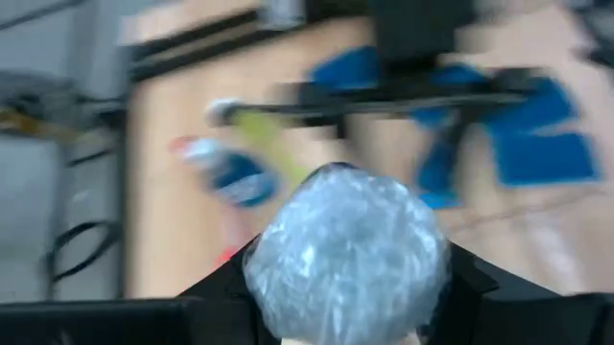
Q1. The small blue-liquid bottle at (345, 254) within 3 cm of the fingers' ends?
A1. No

